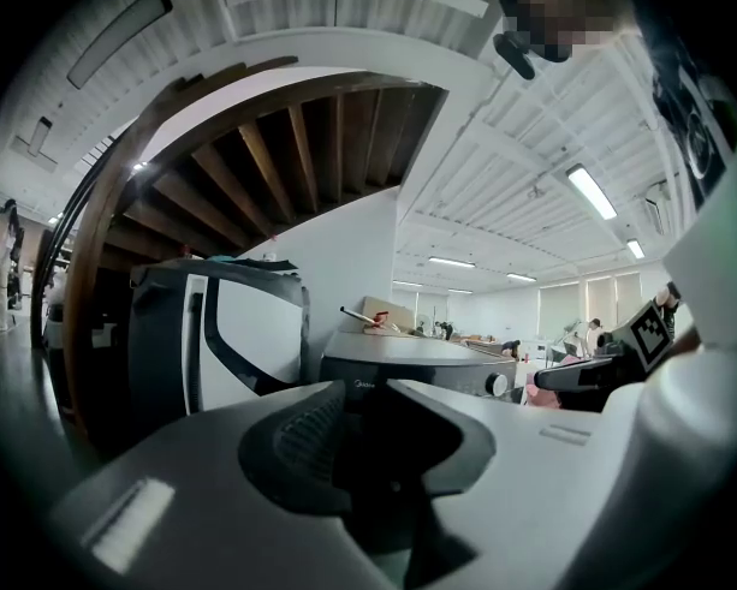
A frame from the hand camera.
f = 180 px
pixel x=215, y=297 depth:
0.45 m
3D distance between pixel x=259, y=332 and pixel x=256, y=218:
1.36 m
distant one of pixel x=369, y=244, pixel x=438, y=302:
Pixel x=438, y=302
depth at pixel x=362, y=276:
1.97 m
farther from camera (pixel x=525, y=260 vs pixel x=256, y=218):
Pixel x=525, y=260
